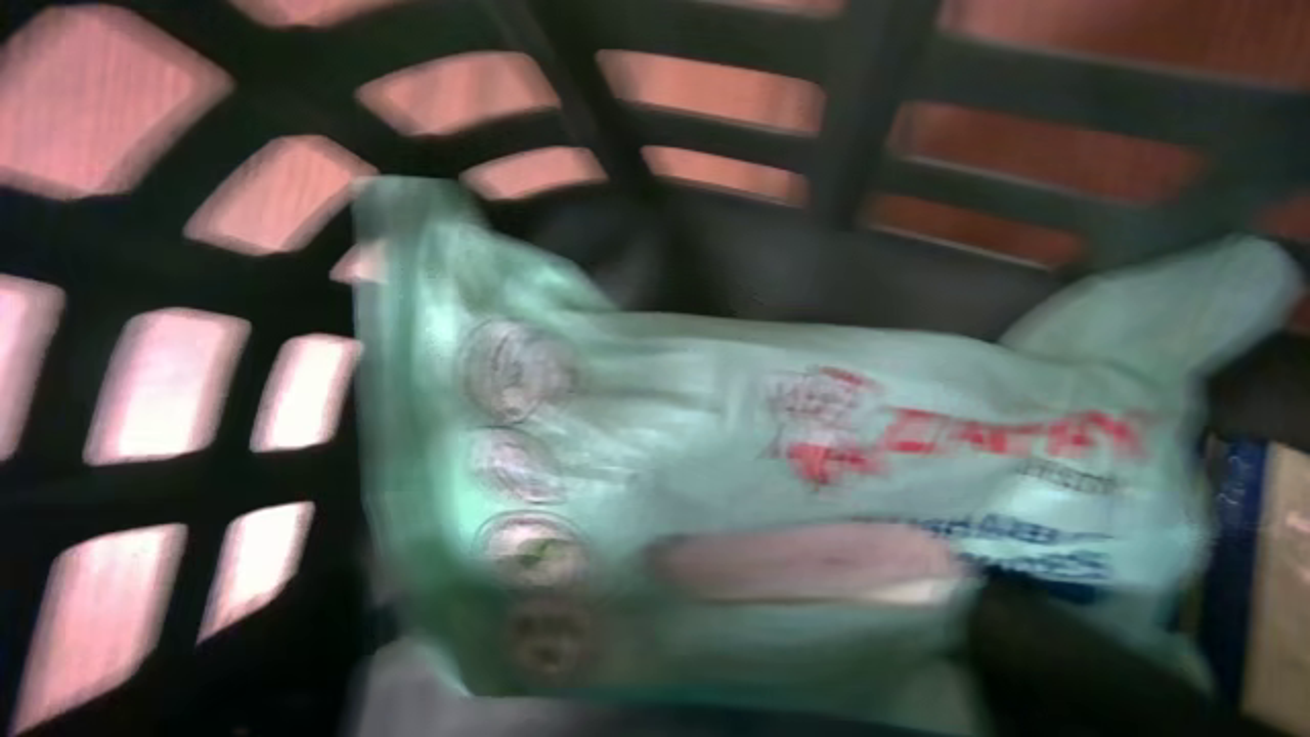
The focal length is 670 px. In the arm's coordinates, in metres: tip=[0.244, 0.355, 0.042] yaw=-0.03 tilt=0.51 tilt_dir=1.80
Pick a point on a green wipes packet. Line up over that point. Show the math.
Green wipes packet: pixel (699, 502)
Going straight down, the gripper lands at: (653, 605)
Error right in the picture ≈ 0.007 m
Error up in the picture ≈ 0.016 m
Picture right, in the arm's axes = (cos(yaw), sin(yaw)) = (cos(-0.03), sin(-0.03)) = (1.000, -0.030)
Picture up, in the arm's axes = (-sin(yaw), cos(yaw)) = (0.030, 1.000)
Move = error right × picture right + error up × picture up = 0.007 × (1.000, -0.030) + 0.016 × (0.030, 1.000) = (0.007, 0.016) m
New position = tip + move = (0.244, 0.355) + (0.007, 0.016) = (0.251, 0.371) m
Length of the move = √(0.007² + 0.016²) = 0.017 m
Already lined up (within 0.02 m)? 0.017 < 0.02, so yes
